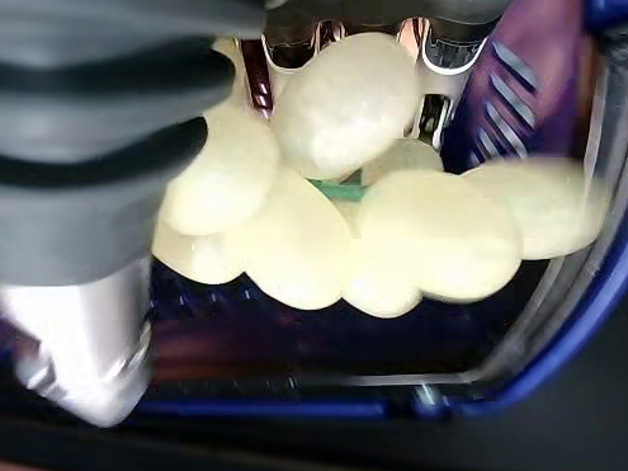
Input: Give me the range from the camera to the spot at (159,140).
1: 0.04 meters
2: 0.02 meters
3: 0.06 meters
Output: 3: 0.06 meters
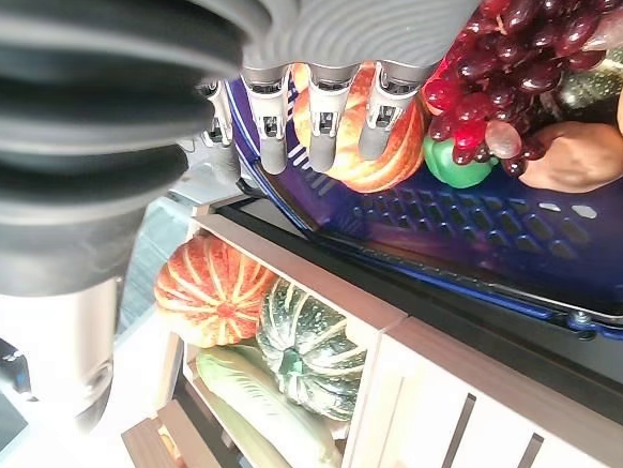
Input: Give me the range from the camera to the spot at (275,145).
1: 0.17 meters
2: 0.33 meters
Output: 1: 0.17 meters
